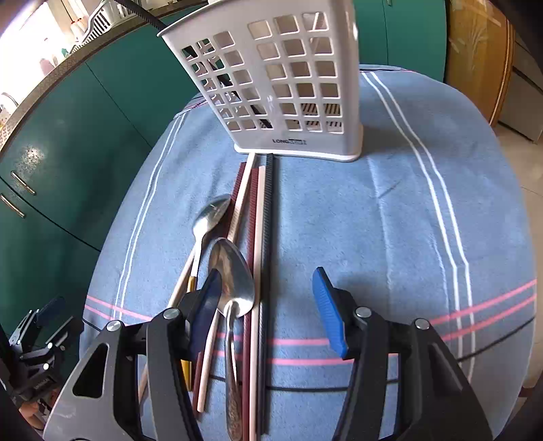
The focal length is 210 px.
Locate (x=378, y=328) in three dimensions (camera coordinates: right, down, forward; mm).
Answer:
(43, 42, 65)

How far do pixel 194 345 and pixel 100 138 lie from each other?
1.990 feet

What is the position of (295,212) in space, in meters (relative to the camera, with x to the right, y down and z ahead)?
(0.021, -0.007, 0.166)

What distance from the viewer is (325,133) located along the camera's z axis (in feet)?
0.516

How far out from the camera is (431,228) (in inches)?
4.88

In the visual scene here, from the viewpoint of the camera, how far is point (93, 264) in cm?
43.0

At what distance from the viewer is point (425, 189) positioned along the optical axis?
138 millimetres

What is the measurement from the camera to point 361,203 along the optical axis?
6.03 inches

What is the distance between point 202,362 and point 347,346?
11.5cm

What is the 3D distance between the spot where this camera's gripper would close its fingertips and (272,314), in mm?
28

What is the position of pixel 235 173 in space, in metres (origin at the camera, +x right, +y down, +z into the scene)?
(-0.034, -0.048, 0.208)

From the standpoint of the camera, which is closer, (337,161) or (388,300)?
(388,300)

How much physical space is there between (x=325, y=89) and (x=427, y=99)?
18.4cm

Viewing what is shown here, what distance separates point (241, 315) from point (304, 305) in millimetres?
44

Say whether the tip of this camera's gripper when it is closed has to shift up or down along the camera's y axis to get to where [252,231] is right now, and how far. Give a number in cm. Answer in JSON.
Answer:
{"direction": "up", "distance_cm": 2.8}

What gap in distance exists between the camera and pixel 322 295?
0.325ft

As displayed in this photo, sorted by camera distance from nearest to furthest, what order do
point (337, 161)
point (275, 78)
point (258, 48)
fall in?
point (258, 48) → point (275, 78) → point (337, 161)

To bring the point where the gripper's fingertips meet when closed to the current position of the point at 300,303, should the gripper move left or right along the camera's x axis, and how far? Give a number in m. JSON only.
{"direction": "right", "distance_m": 0.020}

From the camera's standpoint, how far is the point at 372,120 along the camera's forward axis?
7.39 inches

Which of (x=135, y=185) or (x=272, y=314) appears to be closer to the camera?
(x=272, y=314)

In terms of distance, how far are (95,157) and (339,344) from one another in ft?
2.082

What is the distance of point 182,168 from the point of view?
9.40 inches

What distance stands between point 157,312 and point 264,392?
0.371 ft

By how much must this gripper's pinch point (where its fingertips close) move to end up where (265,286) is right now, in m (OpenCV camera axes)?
(-0.003, 0.010, 0.014)

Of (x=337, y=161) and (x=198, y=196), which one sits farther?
(x=198, y=196)

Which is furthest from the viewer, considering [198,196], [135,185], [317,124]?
[135,185]

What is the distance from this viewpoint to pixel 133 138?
1.654 ft
